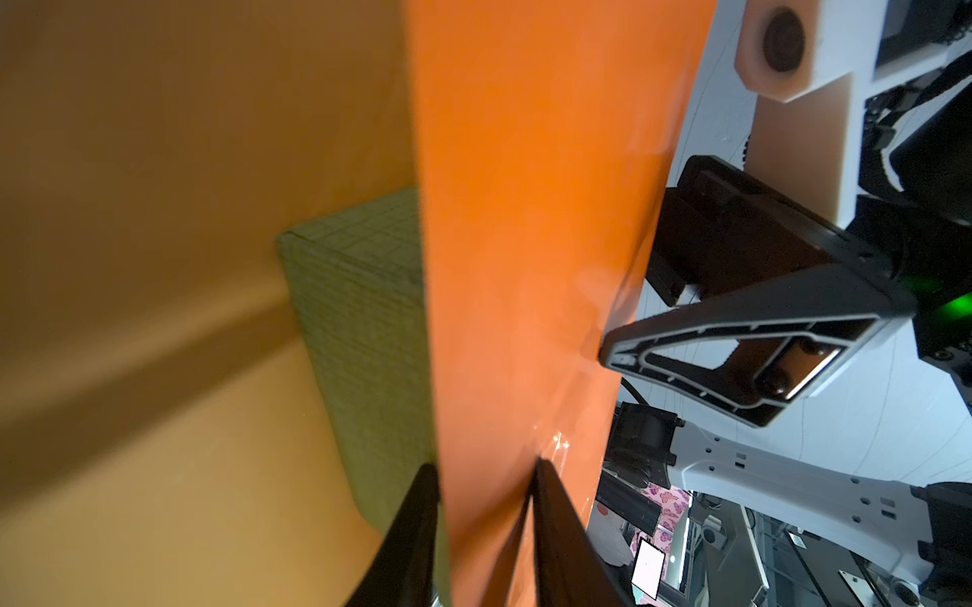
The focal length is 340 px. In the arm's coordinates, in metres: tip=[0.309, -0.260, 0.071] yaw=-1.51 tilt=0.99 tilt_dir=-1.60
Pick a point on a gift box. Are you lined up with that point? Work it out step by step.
Gift box: pixel (357, 326)
Spot straight below the gripper: (483, 489)
Offset right in the picture: about -0.005 m
Offset up in the picture: about 0.043 m
Picture right, in the arm's axes = (cos(yaw), sin(yaw)) = (cos(-1.51), sin(-1.51)) = (0.061, -0.998)
Picture up, in the arm's axes = (-sin(yaw), cos(yaw)) = (0.998, 0.061)
Move = offset right * picture right + offset up * picture up = -0.005 * (0.061, -0.998) + 0.043 * (0.998, 0.061) = (0.043, 0.008) m
Goal = tip + move = (0.309, -0.260) + (0.043, 0.008) = (0.352, -0.252) m
Distance to move = sqrt(0.043^2 + 0.008^2) = 0.044 m
Lined up (within 0.02 m)? 0.044 >= 0.02, so no
